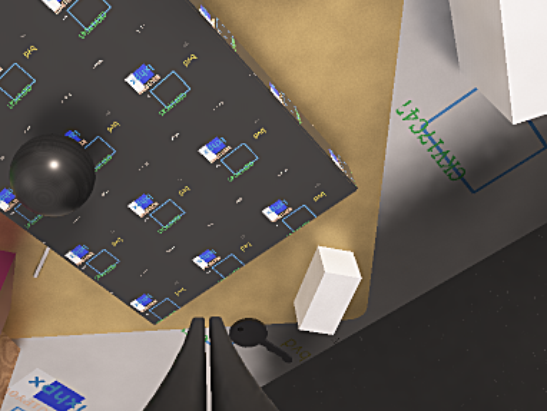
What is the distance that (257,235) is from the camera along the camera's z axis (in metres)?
0.323

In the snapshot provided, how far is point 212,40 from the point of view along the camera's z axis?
10.04 inches

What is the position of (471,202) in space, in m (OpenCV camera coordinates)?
(0.118, -0.002, 0.357)

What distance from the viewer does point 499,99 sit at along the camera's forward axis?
26.4 cm

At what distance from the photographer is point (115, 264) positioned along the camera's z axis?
0.324 meters

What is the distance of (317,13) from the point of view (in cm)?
27.8

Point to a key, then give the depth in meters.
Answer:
[254, 337], 0.401 meters

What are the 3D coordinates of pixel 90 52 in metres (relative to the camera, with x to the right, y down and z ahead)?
(-0.083, -0.070, 0.251)

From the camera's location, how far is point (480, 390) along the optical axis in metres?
0.643

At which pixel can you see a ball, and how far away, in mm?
[52, 175], 245 mm

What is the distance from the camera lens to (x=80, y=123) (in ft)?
0.889

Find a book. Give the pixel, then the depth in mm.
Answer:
(95, 69), 256 mm

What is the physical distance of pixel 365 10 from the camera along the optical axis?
0.280 metres
